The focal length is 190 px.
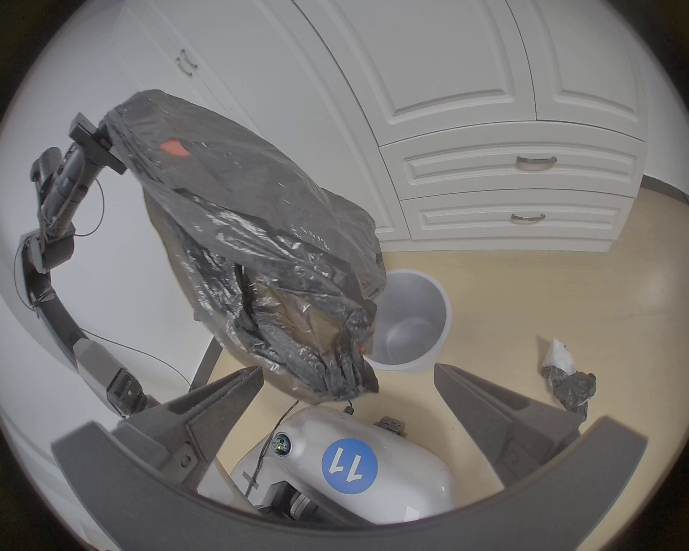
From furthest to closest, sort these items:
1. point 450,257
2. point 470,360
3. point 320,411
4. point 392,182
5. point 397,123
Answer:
point 450,257 → point 392,182 → point 470,360 → point 397,123 → point 320,411

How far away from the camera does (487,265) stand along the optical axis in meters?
0.550

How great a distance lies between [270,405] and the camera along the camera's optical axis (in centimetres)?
61.9

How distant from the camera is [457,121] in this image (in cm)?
30.2

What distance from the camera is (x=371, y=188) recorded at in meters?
0.558

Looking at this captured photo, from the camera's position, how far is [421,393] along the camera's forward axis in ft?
1.453

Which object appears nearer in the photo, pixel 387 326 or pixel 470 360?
pixel 470 360

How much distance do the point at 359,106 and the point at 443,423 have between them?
830 mm

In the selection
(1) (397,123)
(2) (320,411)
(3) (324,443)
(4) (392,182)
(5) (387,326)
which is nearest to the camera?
(3) (324,443)

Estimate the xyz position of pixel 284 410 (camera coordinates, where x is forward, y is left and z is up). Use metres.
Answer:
(0.589, 0.224, -0.505)

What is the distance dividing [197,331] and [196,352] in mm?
120

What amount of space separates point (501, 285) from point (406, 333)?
1.164 ft

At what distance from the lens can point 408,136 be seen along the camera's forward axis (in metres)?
0.382

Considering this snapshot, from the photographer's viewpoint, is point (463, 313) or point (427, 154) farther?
point (463, 313)

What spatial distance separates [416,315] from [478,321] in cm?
19.4

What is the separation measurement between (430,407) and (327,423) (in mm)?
298

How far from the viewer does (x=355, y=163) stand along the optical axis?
0.503 meters

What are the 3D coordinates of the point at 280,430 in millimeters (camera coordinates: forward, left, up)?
(299, 129, -313)

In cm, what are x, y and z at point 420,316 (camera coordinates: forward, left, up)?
(53.1, -23.2, -11.9)

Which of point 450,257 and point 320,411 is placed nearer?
point 320,411

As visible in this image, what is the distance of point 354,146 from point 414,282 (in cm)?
40.4

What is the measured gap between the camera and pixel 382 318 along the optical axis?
0.542 metres

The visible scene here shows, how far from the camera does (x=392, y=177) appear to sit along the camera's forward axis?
498 millimetres
